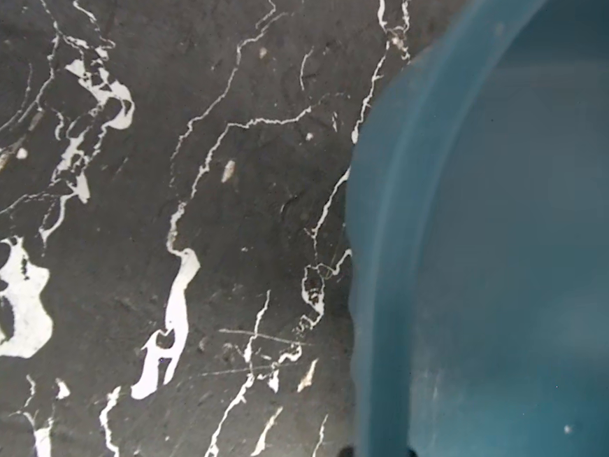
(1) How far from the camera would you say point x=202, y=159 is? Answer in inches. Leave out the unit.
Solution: 7.5
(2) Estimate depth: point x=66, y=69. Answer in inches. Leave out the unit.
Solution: 7.7
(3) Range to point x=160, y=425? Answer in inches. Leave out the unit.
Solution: 7.3
